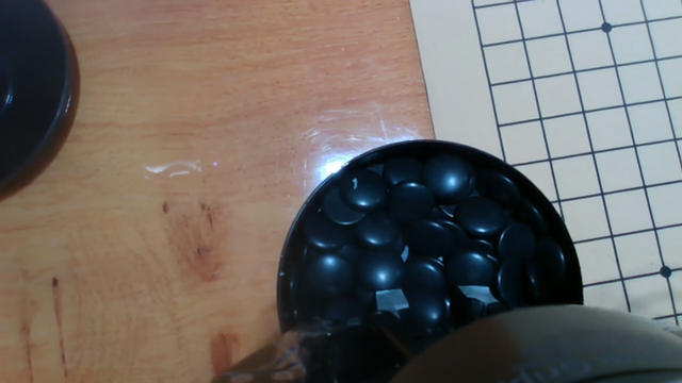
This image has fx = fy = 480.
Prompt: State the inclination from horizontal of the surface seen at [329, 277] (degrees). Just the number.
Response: 9

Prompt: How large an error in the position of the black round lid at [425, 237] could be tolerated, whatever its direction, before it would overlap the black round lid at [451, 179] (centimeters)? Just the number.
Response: 1.0

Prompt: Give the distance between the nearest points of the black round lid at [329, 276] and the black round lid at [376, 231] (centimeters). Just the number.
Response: 1.1

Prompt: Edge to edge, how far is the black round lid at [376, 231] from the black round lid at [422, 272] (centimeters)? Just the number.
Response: 1.0

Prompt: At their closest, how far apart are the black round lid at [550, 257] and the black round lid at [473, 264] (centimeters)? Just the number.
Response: 1.7

